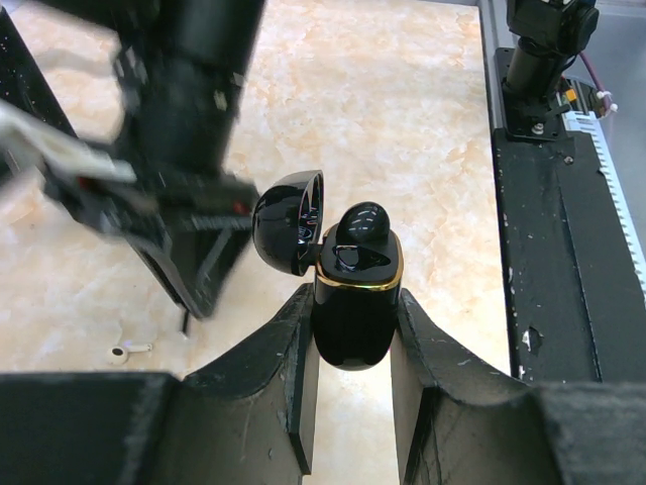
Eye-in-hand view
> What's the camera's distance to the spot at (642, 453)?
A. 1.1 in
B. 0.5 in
A
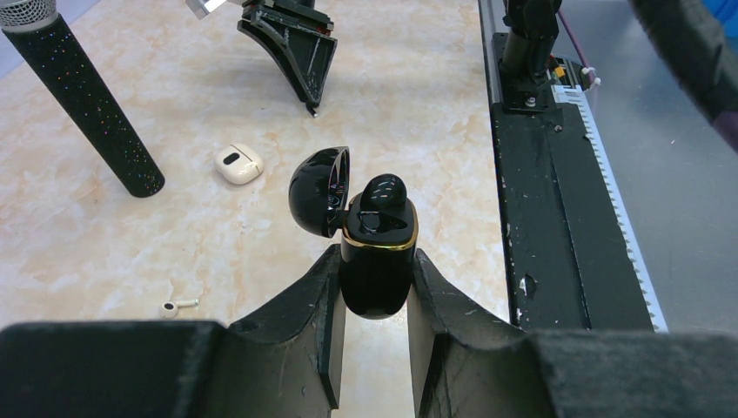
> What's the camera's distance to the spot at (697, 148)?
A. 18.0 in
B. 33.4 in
A
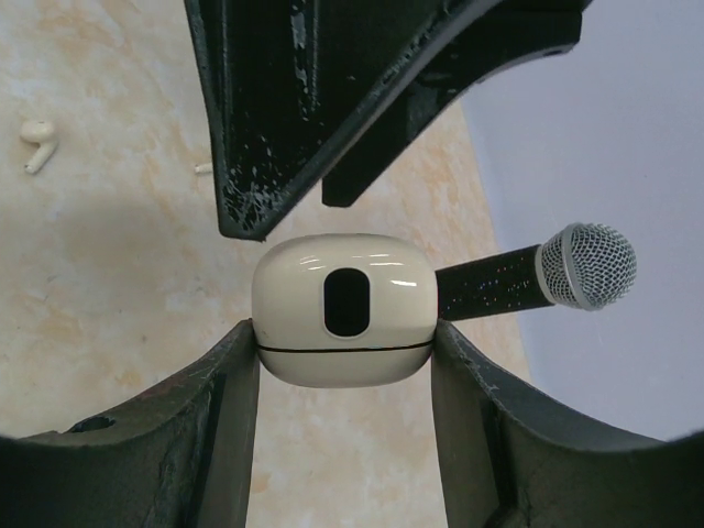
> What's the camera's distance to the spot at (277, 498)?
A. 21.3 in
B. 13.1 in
B
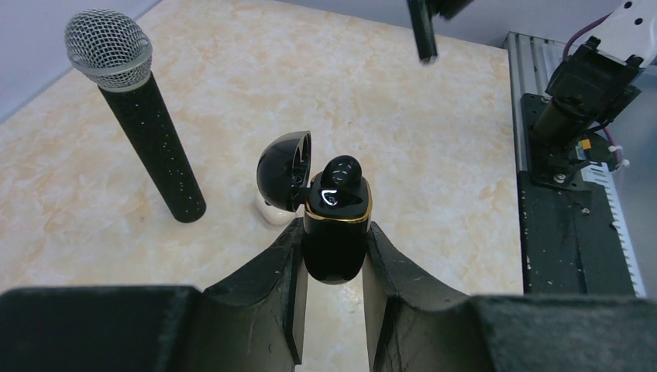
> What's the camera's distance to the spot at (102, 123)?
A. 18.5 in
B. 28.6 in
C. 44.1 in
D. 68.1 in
A
